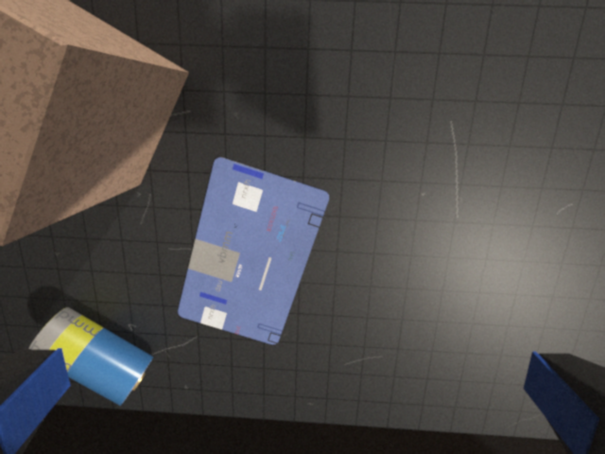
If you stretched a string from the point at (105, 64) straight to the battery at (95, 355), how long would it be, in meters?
0.138
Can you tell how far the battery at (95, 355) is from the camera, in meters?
0.177
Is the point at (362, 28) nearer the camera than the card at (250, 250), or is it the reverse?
point at (362, 28)
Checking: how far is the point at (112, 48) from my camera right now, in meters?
0.106
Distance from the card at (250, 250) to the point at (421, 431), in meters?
0.582
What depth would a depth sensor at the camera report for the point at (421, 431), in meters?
0.609
